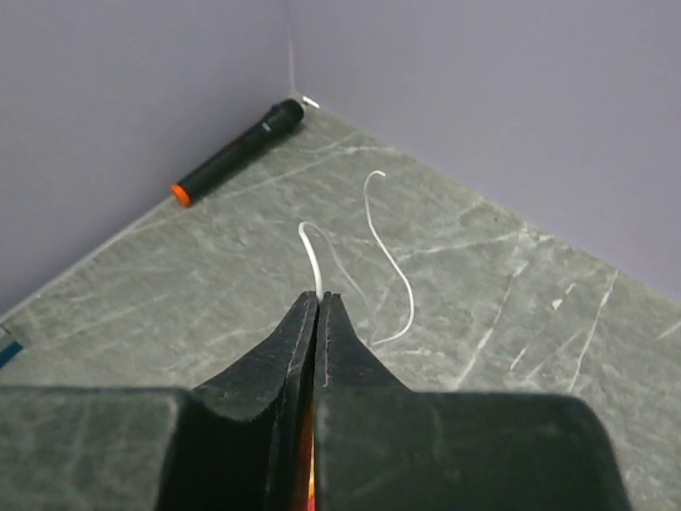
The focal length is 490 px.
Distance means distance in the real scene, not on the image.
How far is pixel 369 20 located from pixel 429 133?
0.559ft

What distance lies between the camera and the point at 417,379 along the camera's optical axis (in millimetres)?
535

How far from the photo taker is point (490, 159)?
641 millimetres

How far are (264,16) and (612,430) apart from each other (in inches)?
27.43

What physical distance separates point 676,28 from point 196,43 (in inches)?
21.73

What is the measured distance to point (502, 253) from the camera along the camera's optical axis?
2.050 feet

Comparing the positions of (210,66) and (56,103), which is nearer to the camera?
(56,103)

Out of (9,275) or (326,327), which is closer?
(326,327)

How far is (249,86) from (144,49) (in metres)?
0.191

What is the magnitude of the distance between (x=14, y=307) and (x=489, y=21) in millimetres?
670

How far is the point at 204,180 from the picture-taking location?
0.705 metres

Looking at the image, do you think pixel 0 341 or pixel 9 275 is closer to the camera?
pixel 0 341

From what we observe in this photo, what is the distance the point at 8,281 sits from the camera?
63.0 cm

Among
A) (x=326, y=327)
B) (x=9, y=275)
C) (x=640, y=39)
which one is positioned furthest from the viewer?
(x=9, y=275)

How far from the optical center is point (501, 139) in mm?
608

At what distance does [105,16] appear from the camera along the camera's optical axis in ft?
1.818

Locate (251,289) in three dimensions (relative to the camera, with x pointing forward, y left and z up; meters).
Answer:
(0.618, 0.111, -0.042)

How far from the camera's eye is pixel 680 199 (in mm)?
494

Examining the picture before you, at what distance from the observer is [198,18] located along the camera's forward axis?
25.29 inches

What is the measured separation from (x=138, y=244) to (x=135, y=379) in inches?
7.90

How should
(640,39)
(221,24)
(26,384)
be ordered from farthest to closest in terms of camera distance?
(221,24) → (26,384) → (640,39)

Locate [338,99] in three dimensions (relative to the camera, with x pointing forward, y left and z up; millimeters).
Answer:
(787, 4, 252)

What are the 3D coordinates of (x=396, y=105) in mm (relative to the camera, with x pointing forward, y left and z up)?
(702, -81, 216)
